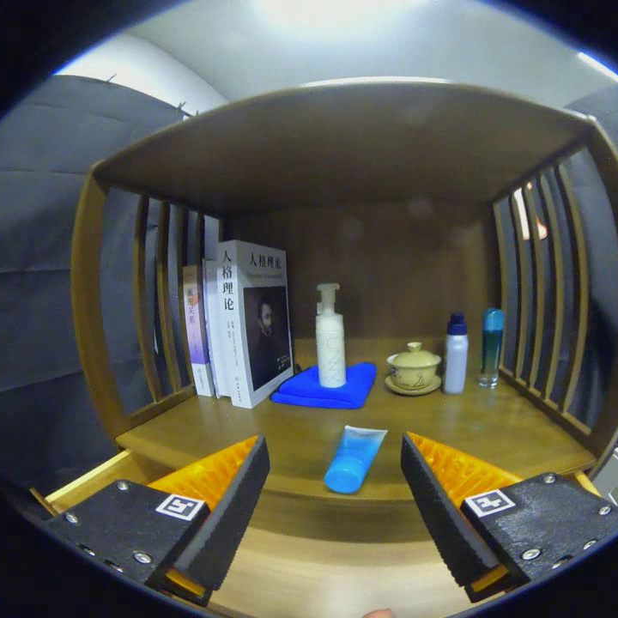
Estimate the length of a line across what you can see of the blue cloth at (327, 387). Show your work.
Physical size ~ 15.6 cm
Edge pixels: (274, 391), (372, 384)
Size in the image = sqrt((372 - 274)**2 + (391 - 384)**2) = 98 px
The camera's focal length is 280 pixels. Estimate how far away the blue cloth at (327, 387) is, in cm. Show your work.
Distance = focal length * physical size / size in the image = 280 * 15.6 / 98 = 44.6 cm
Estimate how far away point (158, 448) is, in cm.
25.6
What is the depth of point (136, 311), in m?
0.327
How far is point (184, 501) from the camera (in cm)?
6.5
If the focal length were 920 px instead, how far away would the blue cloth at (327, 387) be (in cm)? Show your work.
Distance = focal length * physical size / size in the image = 920 * 15.6 / 98 = 146.4 cm
